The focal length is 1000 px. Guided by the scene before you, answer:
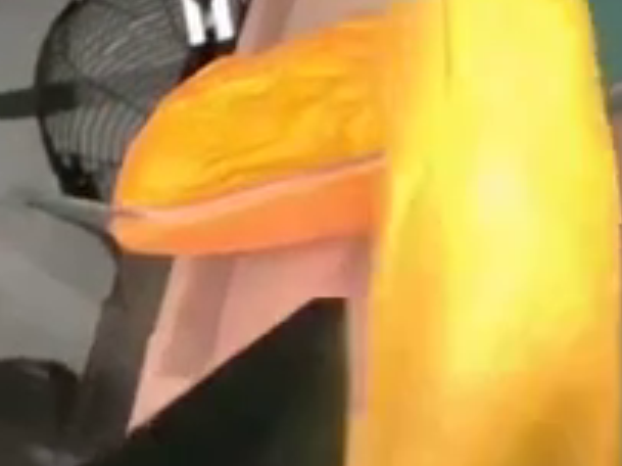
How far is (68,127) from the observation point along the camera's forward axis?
1058 mm

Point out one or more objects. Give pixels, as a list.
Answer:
- yellow banana (488, 219)

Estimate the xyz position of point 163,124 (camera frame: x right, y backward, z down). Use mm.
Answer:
(-39, -283, -30)

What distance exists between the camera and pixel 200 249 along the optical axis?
0.937 ft

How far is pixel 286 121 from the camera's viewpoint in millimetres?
264

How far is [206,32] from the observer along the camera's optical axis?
14.41 inches

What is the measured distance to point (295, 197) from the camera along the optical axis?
267 millimetres

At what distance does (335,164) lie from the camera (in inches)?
10.18

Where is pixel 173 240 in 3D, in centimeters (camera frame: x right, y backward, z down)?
(-3.7, -28.2, 0.2)

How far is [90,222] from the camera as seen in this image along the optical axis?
0.298 meters

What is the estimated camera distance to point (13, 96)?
187.4 centimetres
